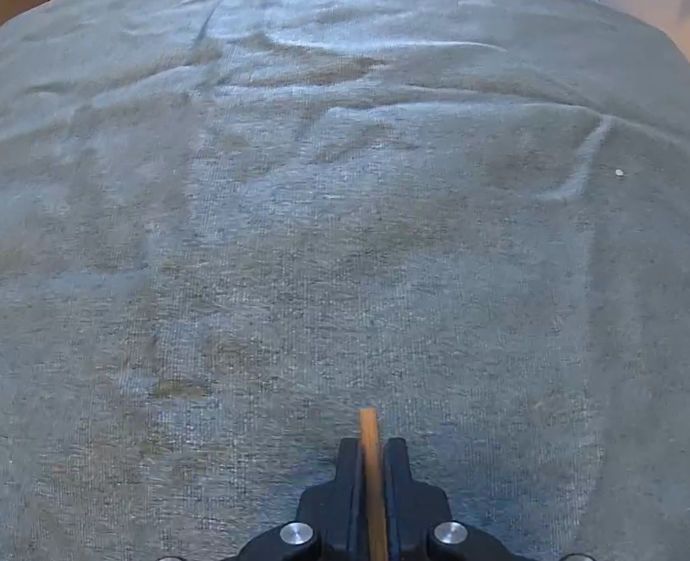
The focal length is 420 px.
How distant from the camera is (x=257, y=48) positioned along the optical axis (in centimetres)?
20.2

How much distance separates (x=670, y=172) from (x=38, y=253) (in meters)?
0.332

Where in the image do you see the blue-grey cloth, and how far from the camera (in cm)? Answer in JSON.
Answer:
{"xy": [309, 229], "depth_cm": 15.3}

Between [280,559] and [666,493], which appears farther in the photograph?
[666,493]

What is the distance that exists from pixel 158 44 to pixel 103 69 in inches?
1.46

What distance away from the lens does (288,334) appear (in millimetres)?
136

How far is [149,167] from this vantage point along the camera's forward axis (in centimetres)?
16.5

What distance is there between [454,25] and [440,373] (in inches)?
8.58

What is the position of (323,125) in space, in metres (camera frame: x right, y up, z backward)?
(-0.010, 0.069, -0.176)

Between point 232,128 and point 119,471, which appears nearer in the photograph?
point 119,471

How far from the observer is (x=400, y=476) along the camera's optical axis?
0.093 m

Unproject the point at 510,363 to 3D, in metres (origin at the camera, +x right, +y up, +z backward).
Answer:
(0.058, -0.028, -0.135)

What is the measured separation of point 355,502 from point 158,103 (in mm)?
199

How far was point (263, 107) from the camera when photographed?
0.592 feet

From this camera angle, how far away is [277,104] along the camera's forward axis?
0.181 meters

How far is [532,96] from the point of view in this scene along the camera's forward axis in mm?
196

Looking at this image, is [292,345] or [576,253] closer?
[292,345]

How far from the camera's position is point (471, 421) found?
126 mm
